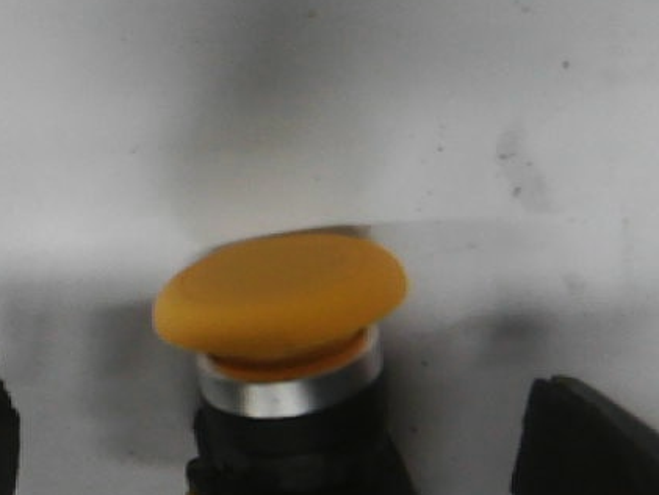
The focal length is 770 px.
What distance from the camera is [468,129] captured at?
133 mm

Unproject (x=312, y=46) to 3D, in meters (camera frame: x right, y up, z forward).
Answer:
(-0.003, 0.033, 0.127)

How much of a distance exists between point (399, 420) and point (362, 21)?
71 mm

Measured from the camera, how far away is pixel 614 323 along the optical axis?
0.142 meters

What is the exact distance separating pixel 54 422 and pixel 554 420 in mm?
85

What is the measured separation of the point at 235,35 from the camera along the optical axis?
0.125 m

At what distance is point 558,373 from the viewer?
143 mm

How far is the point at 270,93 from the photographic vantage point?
12.7 cm

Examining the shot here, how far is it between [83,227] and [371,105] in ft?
0.173

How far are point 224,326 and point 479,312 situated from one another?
54 mm

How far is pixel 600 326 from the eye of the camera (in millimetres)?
142

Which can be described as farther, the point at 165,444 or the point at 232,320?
the point at 165,444

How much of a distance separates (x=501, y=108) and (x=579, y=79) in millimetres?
14

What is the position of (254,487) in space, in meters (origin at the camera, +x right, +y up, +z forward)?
(-0.011, -0.035, 0.112)

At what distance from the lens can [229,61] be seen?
0.126 m

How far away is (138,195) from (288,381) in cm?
4.4

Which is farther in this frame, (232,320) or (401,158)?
(401,158)

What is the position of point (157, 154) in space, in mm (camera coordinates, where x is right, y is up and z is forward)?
(-29, 16, 127)

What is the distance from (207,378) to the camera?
109mm

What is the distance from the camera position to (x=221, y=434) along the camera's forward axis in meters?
0.111

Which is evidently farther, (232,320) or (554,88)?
(554,88)
